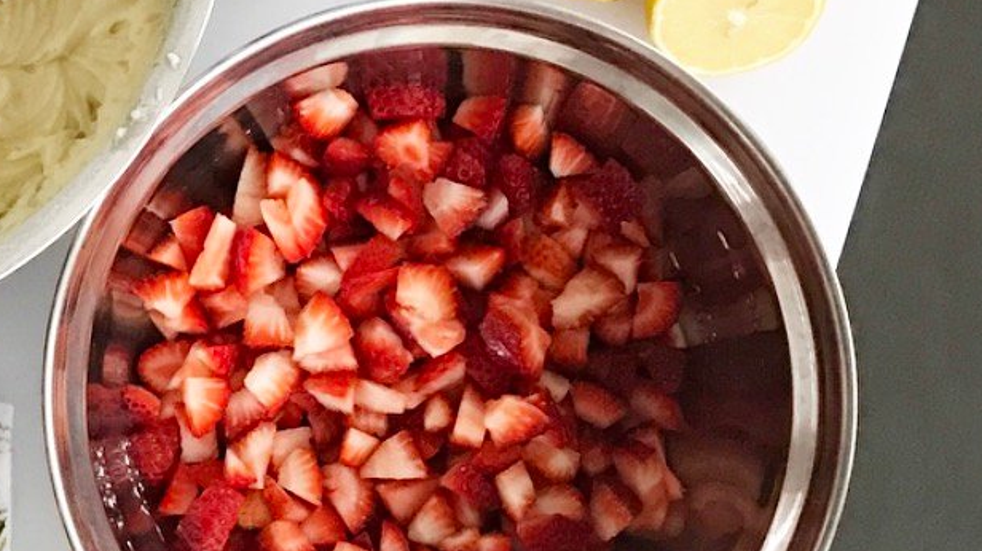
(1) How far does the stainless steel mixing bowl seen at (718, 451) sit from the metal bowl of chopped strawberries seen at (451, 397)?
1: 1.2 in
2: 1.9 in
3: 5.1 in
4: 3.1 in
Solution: 4
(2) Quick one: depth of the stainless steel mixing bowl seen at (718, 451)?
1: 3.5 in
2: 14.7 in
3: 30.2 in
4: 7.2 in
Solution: 3
